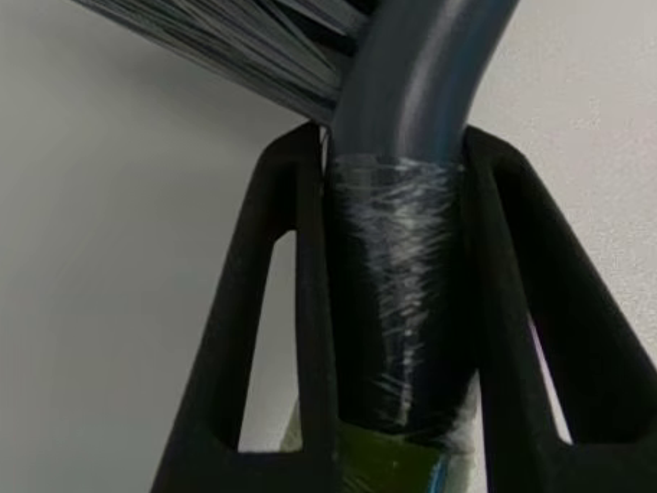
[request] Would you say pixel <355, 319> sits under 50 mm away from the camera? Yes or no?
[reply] no
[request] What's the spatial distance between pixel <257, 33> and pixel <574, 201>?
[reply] Roughly 74 mm.
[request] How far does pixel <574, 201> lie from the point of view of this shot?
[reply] The camera is 163 mm from pixel <574, 201>.
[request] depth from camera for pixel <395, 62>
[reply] The camera is 107 mm from pixel <395, 62>.
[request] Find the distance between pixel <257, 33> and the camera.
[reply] Looks like 113 mm.
